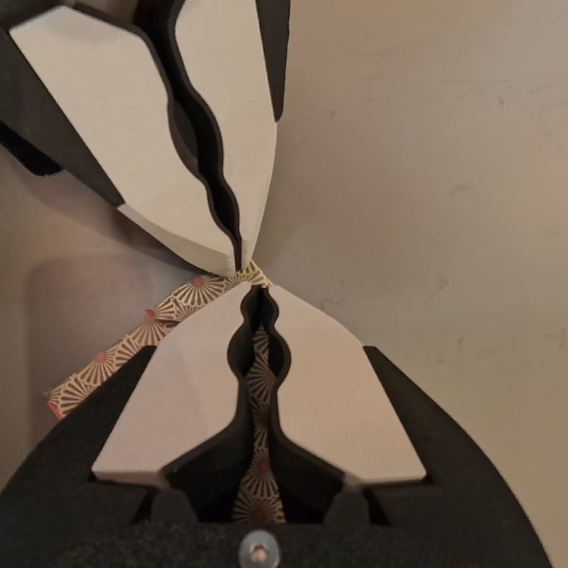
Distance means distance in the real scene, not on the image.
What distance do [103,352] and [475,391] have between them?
157 mm

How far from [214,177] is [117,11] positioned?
5.12 inches

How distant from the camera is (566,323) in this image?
0.522ft

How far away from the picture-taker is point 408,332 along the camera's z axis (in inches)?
5.94

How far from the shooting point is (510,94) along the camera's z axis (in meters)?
0.19

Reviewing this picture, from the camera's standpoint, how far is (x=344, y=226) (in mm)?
161

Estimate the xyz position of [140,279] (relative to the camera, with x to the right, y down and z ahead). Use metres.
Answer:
(-0.063, -0.001, 0.145)

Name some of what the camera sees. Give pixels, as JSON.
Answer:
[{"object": "paper", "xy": [120, 354]}]

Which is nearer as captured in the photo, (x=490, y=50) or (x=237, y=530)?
(x=237, y=530)

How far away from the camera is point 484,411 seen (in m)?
0.14

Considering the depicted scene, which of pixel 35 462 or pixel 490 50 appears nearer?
pixel 35 462

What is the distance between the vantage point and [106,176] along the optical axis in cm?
9.3

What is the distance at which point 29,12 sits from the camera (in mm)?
74

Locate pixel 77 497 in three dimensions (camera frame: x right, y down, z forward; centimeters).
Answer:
(-3.6, 3.7, 5.3)

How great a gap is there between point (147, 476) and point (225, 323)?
1.95 inches

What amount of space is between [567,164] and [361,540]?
0.672ft

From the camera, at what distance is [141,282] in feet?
0.47
